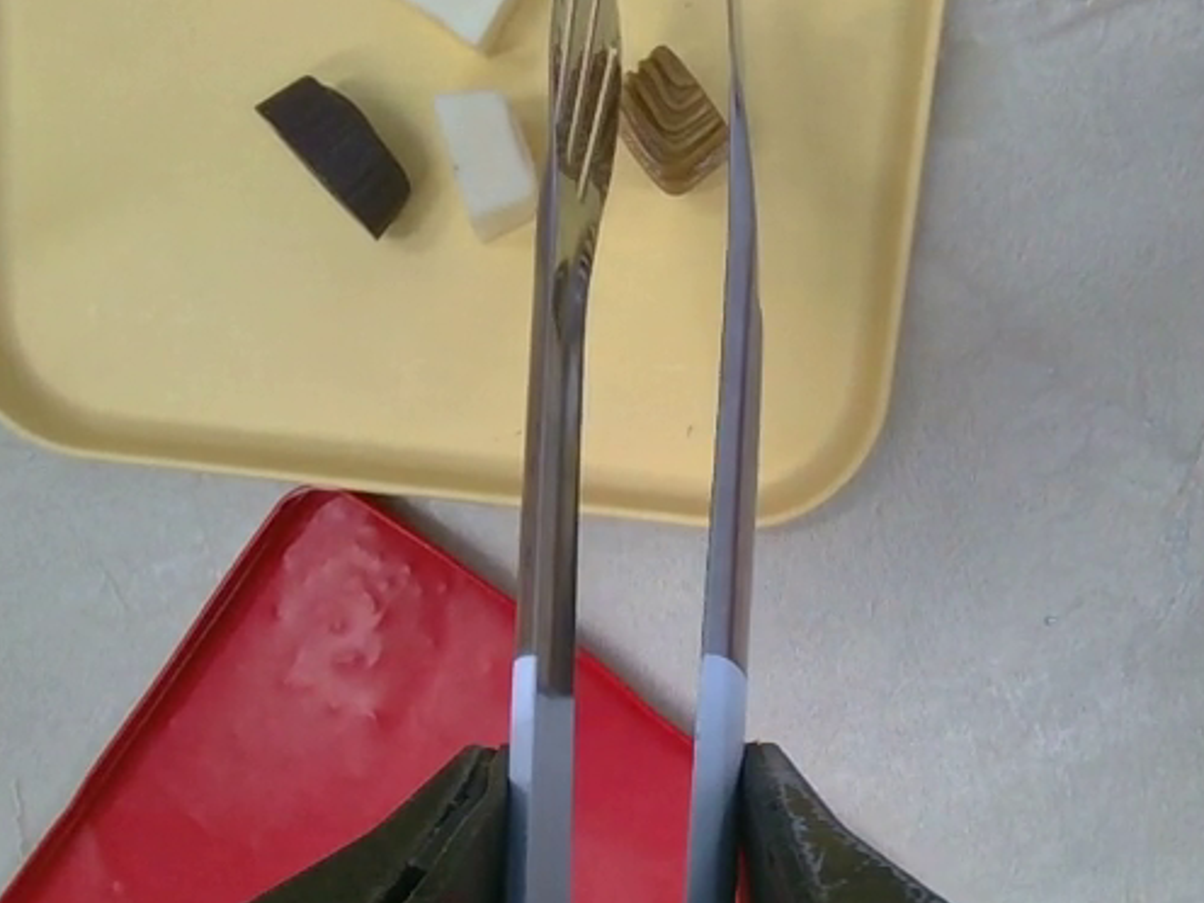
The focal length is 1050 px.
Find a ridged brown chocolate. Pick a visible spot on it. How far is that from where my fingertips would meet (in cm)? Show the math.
Where the fingertips would meet: pixel (628, 767), depth ≈ 14.8 cm
Ridged brown chocolate: pixel (676, 117), depth ≈ 21.8 cm
Ahead = object depth − fingertip depth = 21.8 − 14.8 = 7.0 cm
Right of the fingertips ≈ 0.6 cm
Down from the fingertips ≈ -12.4 cm
Total distance = √(ahead² + right² + down²) = √(7.0² + 0.6² + (-12.4)²) = 14.3 cm
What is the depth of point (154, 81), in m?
0.240
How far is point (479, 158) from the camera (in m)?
0.218
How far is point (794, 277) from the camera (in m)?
0.244
